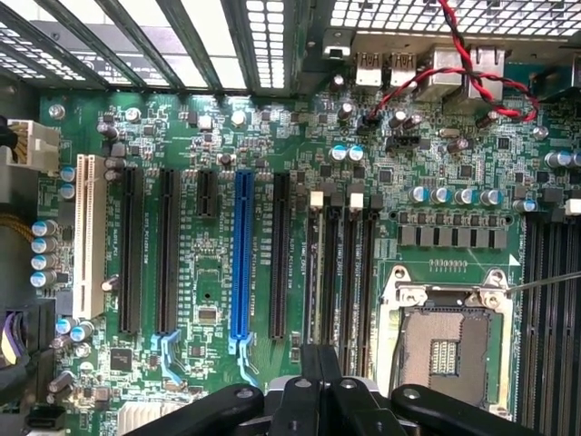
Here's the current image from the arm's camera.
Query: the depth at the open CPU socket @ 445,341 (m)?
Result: It's 0.202 m away.
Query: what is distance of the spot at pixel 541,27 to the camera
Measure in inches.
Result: Close to 6.2 in.
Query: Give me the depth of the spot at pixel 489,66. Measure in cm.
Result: About 17.0 cm.
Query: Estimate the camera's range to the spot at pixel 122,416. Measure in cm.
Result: Roughly 19.3 cm from the viewpoint.
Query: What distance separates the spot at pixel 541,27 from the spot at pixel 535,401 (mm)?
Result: My estimate is 197 mm.
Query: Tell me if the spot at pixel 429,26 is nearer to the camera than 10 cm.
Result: no
